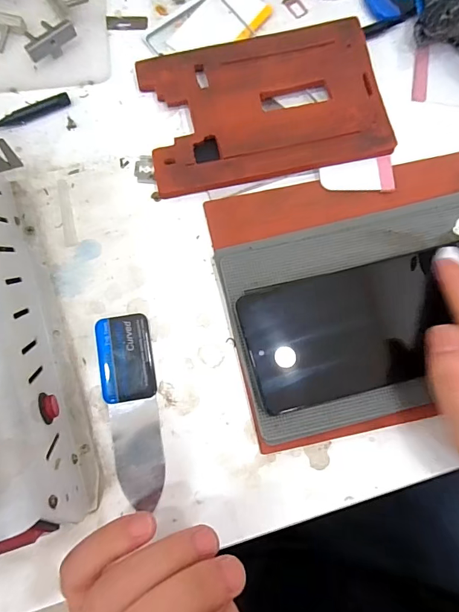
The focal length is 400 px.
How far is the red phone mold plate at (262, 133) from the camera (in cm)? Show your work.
Edge pixels: (151, 154), (385, 108)
Physical size ≈ 17.2 cm
Apparent size = sqrt((385 - 151)^2 + (154 - 108)^2) = 238 px
Depth = focal length * physical size / apparent size = 400 * 17.2 / 238 = 28.9 cm
